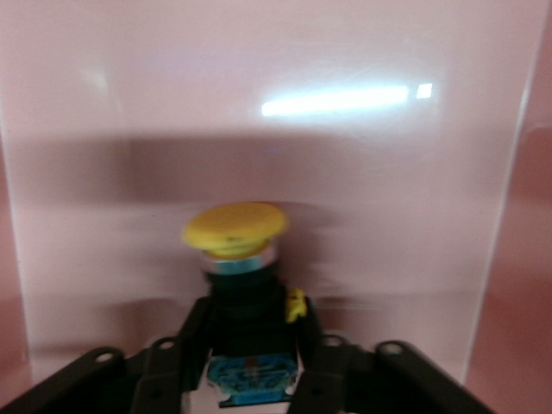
**please estimate depth for the point at x=281, y=401
Tell me briefly.**
Close to 134 mm.

**In this picture, how far from the camera is the button @ x=235, y=228? Answer in a sentence.**
The camera is 130 mm from the button @ x=235, y=228.

**What is the direct line distance between the button @ x=235, y=228 and the point at x=57, y=144? Tell me briefly.**
Estimated: 88 mm.

